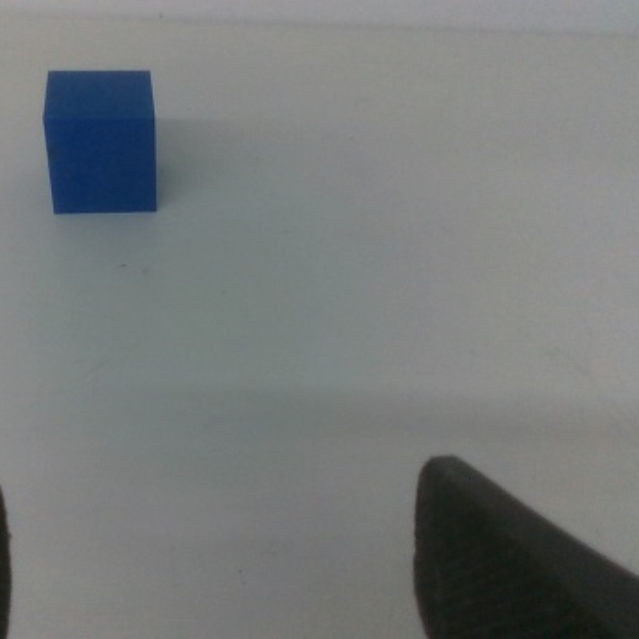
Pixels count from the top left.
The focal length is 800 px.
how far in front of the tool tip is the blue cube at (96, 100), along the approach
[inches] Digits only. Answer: 11.3
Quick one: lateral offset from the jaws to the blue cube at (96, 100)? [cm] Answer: left by 4.8
